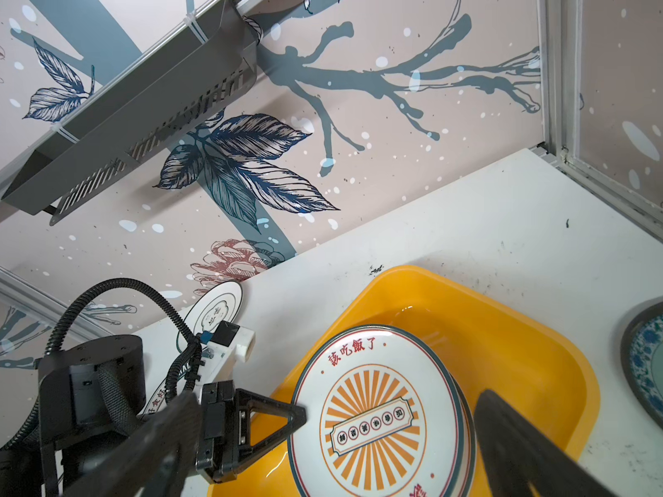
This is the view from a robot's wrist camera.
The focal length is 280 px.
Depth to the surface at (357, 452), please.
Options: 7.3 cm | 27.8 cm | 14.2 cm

27.8 cm

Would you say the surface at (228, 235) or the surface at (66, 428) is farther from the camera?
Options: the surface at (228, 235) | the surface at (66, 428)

the surface at (228, 235)

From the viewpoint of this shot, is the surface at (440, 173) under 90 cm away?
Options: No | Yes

Yes

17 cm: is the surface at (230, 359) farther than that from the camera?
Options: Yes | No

Yes

